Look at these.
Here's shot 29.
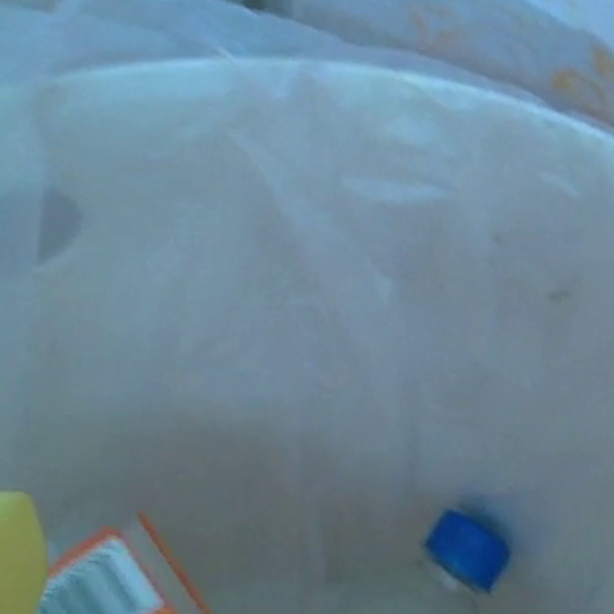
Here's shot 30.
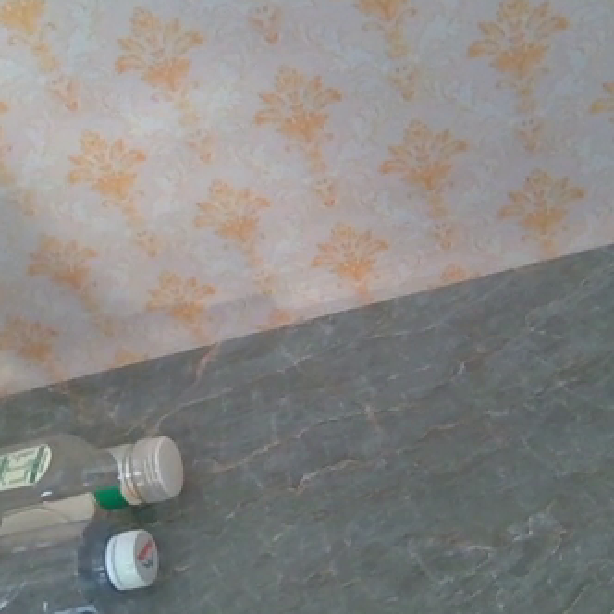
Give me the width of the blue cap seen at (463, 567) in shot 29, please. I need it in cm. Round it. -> Probably around 3 centimetres.
